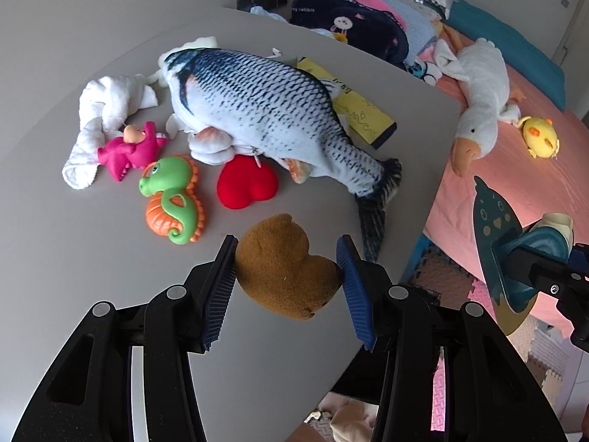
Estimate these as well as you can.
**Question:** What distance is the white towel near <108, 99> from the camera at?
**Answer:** 20.8 centimeters

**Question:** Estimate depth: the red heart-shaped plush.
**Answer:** 19.5 centimeters

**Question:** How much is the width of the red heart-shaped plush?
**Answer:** 4.5 centimeters

